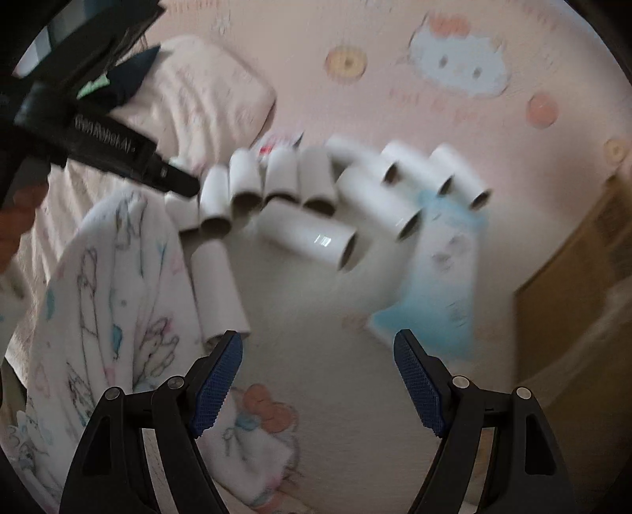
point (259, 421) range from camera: 0.179 m
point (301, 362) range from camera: 0.203 m
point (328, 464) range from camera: 0.159 m
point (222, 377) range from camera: 0.084 m
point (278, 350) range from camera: 0.211 m
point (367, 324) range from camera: 0.207 m
